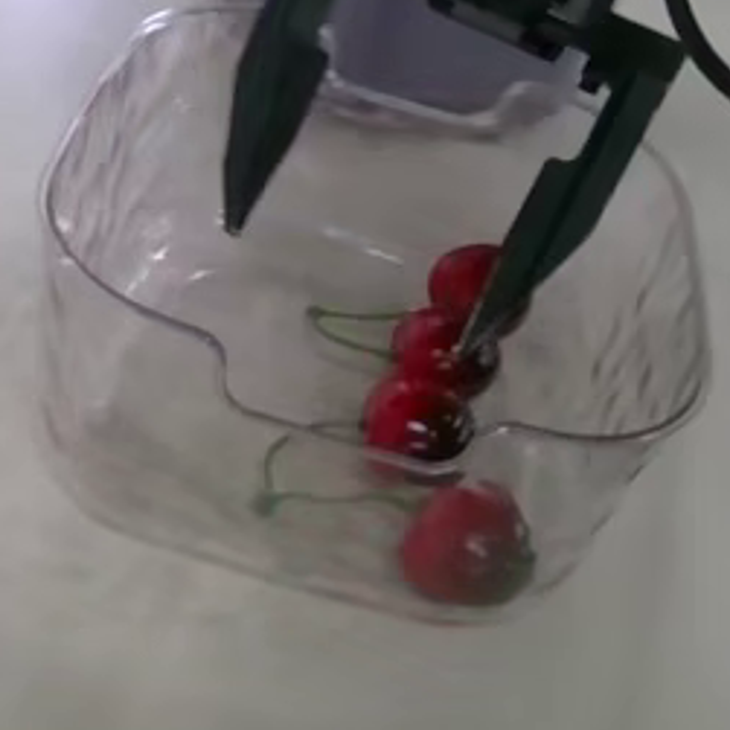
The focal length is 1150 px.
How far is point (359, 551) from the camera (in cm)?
28.0
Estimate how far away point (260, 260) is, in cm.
36.4
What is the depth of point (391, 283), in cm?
37.0
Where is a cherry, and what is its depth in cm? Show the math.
Position in the image: (469, 554)
Opposite edges: (402, 545), (530, 545)
Apparent span = 530 − 402 = 128 px
Actual span ≈ 3.0 cm
Depth = focal length × actual span ÷ apparent span = 1150 × 3.0 ÷ 128 = 27.0 cm
